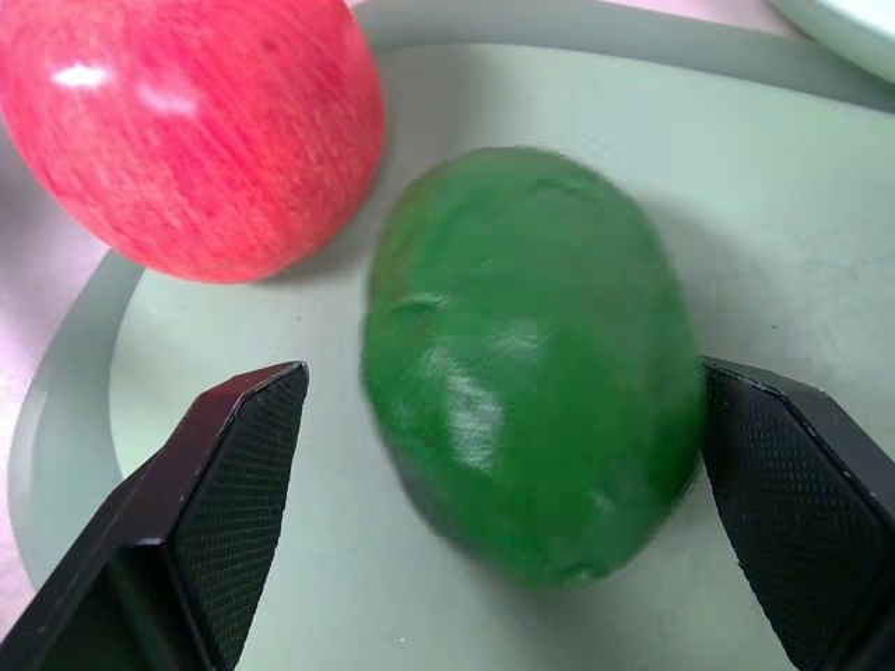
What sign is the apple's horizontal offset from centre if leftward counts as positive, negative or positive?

positive

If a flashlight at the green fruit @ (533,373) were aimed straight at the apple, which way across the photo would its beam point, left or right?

left

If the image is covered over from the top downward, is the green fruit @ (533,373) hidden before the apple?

no

